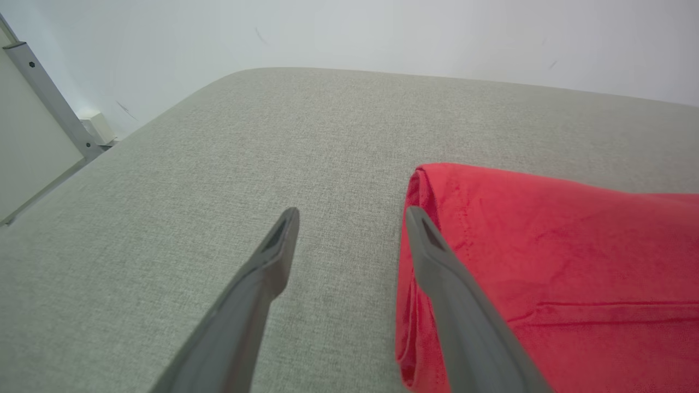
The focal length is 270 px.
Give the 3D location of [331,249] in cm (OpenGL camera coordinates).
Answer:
(-1.3, -2.5, -16.8)

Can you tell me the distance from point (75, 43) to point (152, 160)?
28.13 inches

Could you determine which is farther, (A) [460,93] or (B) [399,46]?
(B) [399,46]

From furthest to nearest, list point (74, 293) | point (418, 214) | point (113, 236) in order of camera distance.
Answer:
point (113, 236)
point (74, 293)
point (418, 214)

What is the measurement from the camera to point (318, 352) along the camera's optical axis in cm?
13.2

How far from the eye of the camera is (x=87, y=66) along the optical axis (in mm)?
640

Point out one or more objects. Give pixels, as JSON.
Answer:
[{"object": "garment", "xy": [546, 246]}]

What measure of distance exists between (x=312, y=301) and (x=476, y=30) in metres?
0.571

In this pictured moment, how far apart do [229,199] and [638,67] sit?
28.78 inches

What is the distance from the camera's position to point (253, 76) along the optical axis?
39.8 cm

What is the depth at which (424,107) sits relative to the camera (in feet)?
0.948

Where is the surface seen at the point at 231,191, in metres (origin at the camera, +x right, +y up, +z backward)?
(-0.092, 0.014, -0.204)

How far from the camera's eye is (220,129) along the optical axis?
0.271 m

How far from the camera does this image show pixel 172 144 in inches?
10.28

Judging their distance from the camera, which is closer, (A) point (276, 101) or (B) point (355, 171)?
(B) point (355, 171)

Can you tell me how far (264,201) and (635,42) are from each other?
0.691 m

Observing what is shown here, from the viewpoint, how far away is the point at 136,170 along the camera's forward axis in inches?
9.20

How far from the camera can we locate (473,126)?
0.843 ft
